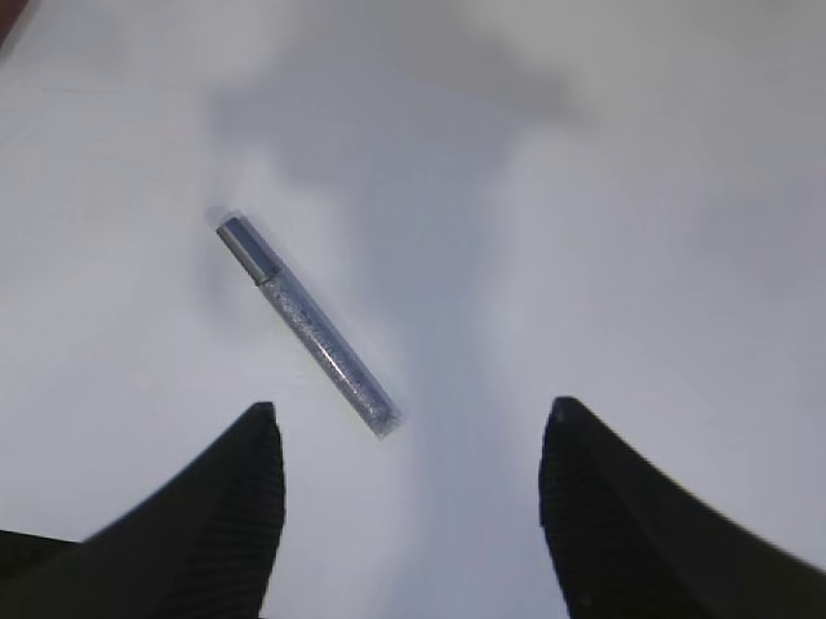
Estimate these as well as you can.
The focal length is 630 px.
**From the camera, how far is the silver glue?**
From the viewpoint of this photo, the silver glue is 30.2 centimetres away.

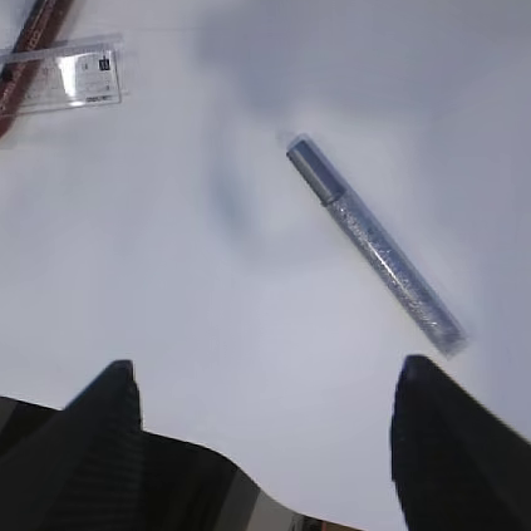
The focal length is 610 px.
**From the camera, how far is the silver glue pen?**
From the viewpoint of this photo, the silver glue pen is 29.8 centimetres away.

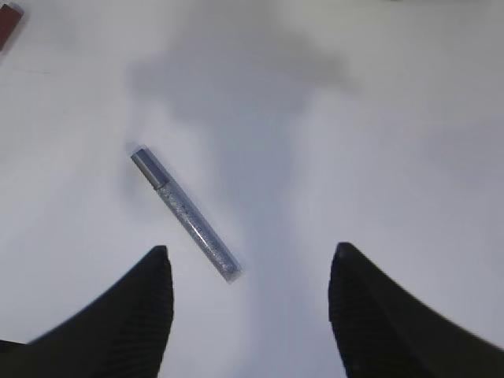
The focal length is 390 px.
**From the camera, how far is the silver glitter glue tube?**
From the viewpoint of this photo, the silver glitter glue tube is 30.4 centimetres away.

